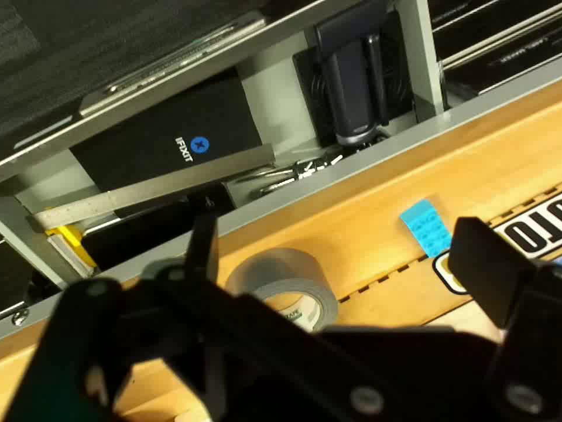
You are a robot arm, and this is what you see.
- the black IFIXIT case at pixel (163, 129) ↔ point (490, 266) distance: 405 mm
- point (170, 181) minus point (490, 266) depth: 376 mm
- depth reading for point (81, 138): 416 mm
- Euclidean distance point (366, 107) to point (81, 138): 311 mm
